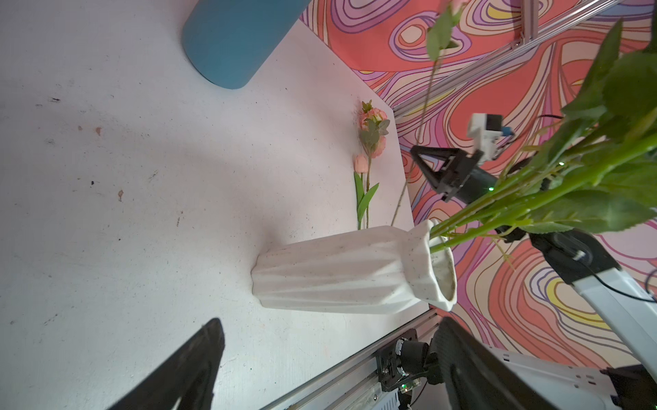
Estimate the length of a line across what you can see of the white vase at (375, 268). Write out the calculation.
Real size ≈ 23.9 cm
Endpoints: (252, 275), (453, 264)
Size in the image = √((453 − 252)² + (275 − 264)²) = 201 px
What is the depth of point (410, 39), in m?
0.686
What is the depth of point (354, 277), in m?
0.203
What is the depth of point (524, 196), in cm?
14.3
